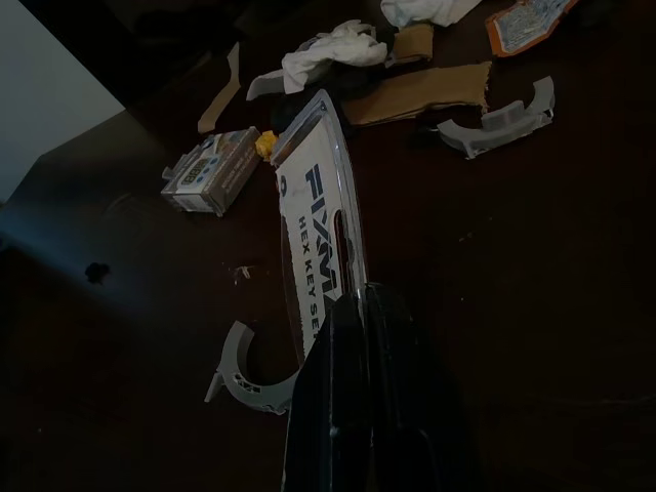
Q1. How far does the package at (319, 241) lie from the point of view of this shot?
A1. about 14.2 cm

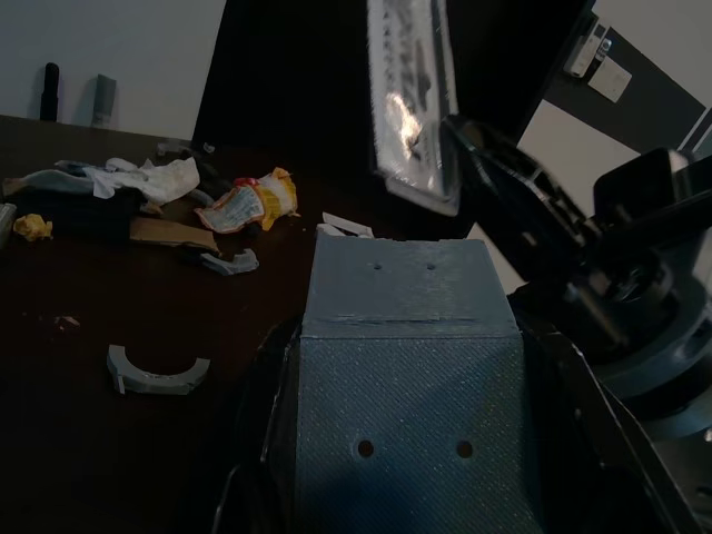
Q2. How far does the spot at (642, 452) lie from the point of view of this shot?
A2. about 6.5 cm

